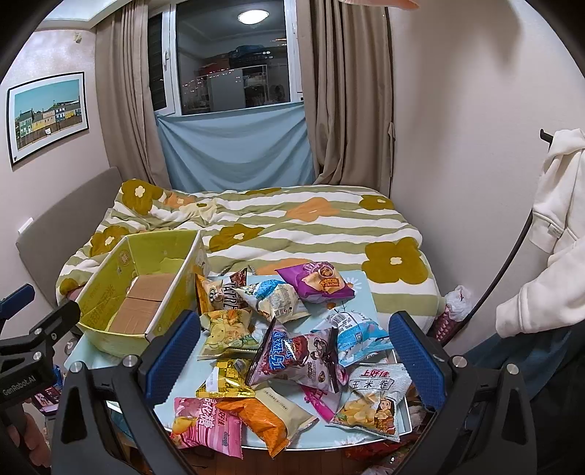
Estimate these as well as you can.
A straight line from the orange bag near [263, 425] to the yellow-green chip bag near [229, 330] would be 16 cm long.
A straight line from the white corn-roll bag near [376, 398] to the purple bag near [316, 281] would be 25 cm long.
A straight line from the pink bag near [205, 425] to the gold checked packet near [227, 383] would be 7 cm long.
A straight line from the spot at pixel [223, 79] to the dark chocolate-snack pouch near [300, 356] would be 178 cm long.
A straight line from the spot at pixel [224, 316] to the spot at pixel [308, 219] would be 80 cm long.
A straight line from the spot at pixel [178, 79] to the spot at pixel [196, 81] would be 15 cm long.
